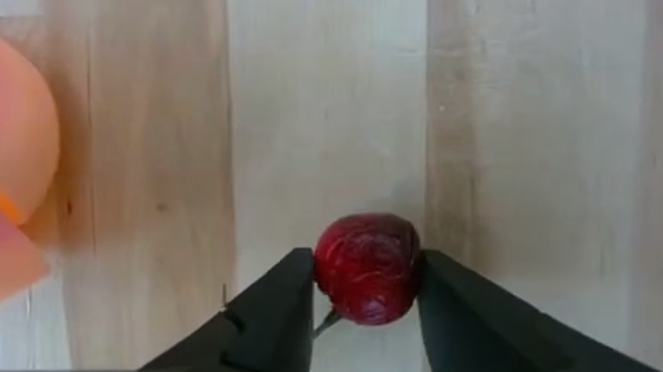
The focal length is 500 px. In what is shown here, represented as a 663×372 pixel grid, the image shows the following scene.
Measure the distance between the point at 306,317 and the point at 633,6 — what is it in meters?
0.093

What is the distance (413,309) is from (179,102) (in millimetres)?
72

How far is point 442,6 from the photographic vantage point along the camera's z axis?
10.7cm

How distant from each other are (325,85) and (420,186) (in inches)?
1.23

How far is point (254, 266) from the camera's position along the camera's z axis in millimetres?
117

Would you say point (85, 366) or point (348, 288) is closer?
point (348, 288)

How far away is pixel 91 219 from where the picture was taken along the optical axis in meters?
0.117

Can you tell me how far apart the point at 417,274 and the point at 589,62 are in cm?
5.9

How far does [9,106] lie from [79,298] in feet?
0.173

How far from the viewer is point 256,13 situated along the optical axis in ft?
0.357

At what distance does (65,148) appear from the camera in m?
0.115

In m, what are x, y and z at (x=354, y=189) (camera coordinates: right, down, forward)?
(0.005, 0.001, 0.113)

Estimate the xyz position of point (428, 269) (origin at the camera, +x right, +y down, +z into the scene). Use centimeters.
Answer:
(1.9, 1.6, 9.7)

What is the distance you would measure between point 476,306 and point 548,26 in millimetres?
65

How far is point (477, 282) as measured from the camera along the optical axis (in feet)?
0.286

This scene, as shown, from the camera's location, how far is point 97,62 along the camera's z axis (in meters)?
0.112

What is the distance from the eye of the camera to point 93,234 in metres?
0.118

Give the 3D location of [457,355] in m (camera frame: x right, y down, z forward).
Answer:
(0.021, 0.028, 0.083)

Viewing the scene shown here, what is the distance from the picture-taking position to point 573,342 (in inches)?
2.60
